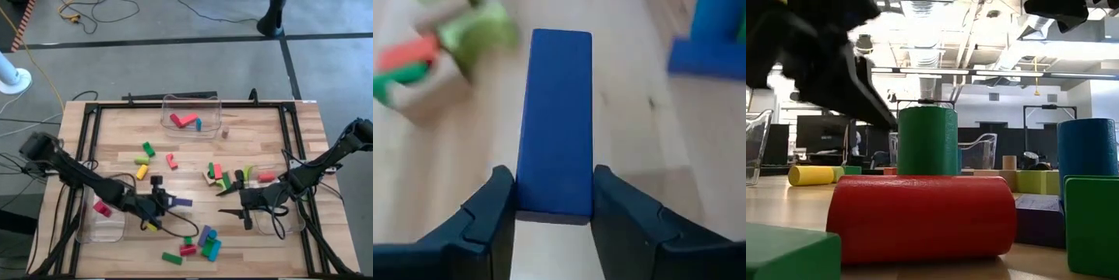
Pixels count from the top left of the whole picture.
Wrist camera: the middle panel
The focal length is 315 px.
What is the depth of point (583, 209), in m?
0.094
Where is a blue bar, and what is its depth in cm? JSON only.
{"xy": [556, 120], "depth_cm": 10.9}
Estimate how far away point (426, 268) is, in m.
0.036
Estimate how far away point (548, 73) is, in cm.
11.9
